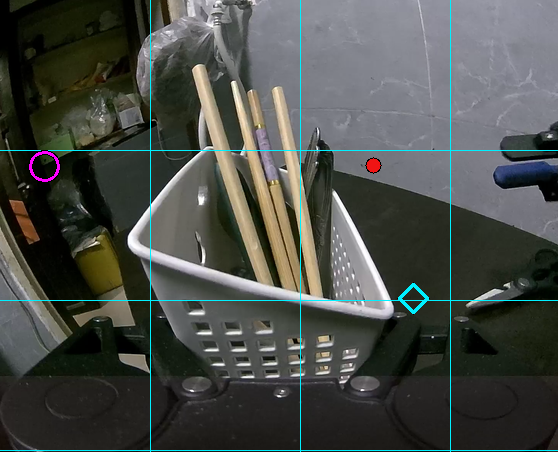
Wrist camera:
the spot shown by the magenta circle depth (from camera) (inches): 54
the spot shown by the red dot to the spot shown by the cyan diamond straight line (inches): 13
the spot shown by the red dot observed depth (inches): 21
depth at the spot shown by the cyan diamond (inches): 10
